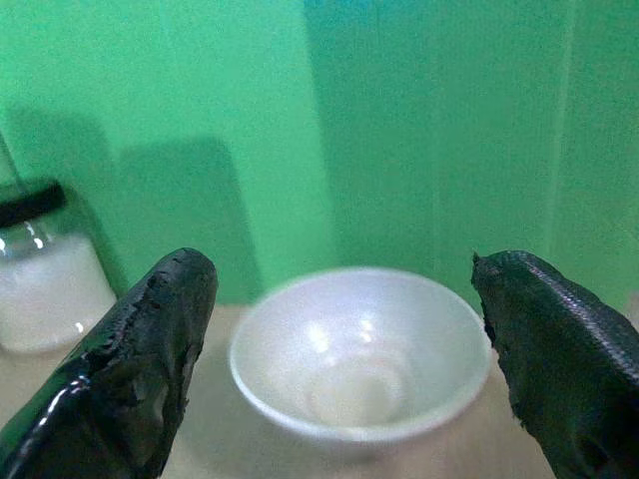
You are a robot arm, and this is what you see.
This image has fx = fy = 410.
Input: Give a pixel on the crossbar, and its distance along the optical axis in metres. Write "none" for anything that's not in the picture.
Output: none
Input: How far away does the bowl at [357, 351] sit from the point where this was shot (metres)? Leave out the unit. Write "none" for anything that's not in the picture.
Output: 0.290
